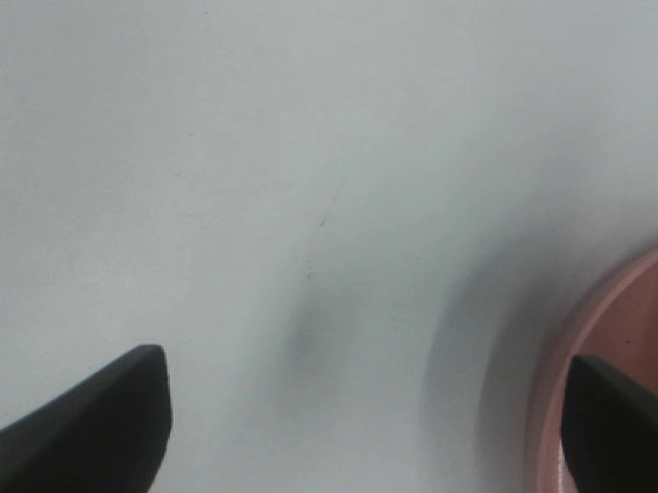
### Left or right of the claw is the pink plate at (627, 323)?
Right, I think.

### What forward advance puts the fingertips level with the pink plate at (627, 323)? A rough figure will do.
About 10 centimetres.

